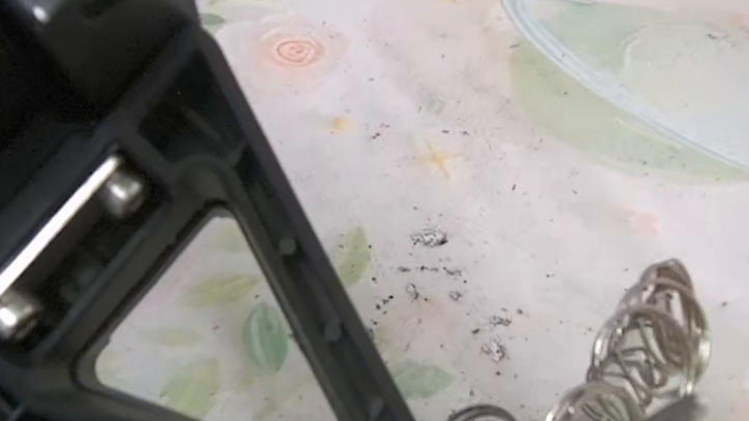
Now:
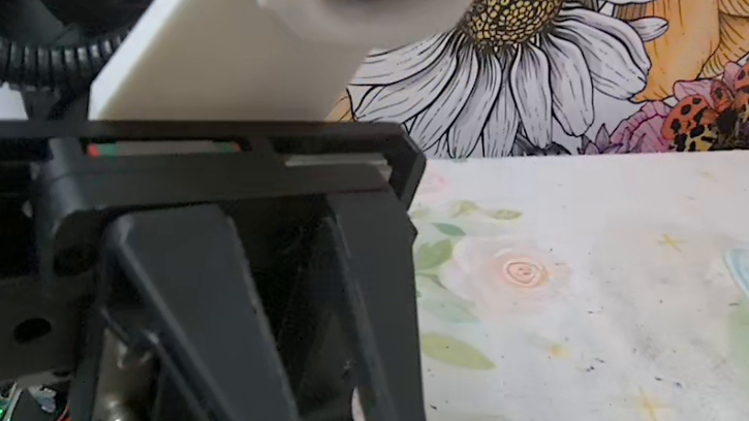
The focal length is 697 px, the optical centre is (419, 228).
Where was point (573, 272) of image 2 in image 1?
[349, 42]
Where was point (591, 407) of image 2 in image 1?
[379, 172]
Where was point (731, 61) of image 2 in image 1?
out of view
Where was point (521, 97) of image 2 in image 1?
out of view
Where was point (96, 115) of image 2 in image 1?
moved
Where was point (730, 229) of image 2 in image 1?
out of view
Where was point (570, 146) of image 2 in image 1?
out of view
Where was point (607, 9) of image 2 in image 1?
out of view
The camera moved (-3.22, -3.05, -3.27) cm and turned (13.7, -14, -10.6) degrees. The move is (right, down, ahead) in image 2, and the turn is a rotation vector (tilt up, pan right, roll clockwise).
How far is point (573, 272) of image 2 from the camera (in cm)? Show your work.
In image 1: (349, 42)
Lens distortion: small, but non-square pixels can throw off triangulation
Estimated depth ~ 51.7 cm
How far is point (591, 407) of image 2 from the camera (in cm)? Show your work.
In image 1: (379, 172)
Lens distortion: small, but non-square pixels can throw off triangulation
Estimated depth ~ 40.8 cm
